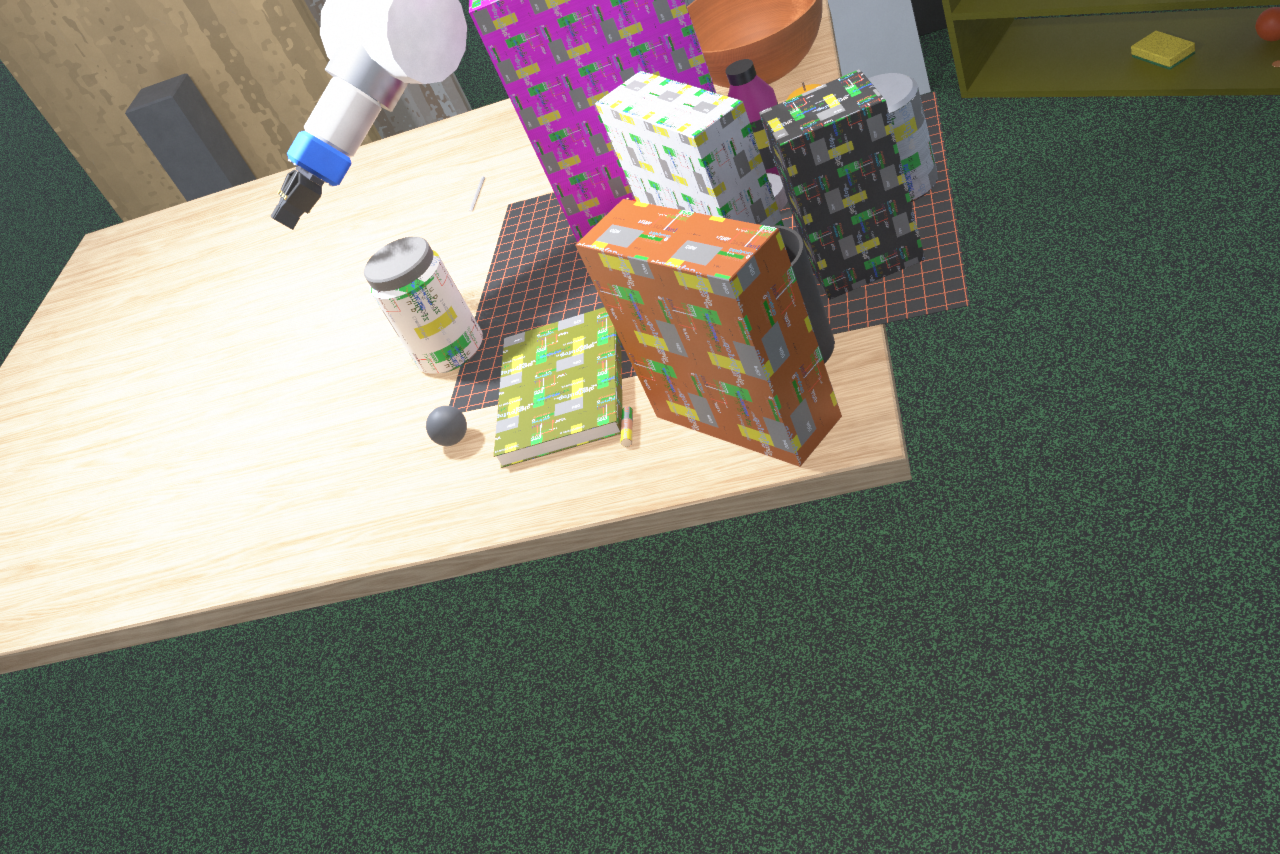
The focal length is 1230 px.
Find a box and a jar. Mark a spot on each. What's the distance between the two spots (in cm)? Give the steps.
Box: at (714, 326), depth ≈ 95.0 cm
Jar: at (423, 305), depth ≈ 123.6 cm
Gap in the image plane ≈ 27.8 cm
Depth gap = 123.6 − 95.0 = 28.6 cm
Distance = √(gap in the image plane² + depth gap²) = √(27.8² + 28.6²) = 39.9 cm
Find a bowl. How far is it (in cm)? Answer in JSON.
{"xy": [751, 25], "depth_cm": 156.7}
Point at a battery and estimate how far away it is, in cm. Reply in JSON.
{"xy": [627, 426], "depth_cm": 111.8}
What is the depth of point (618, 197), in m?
1.327
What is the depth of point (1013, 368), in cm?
215.4
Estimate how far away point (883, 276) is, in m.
1.156
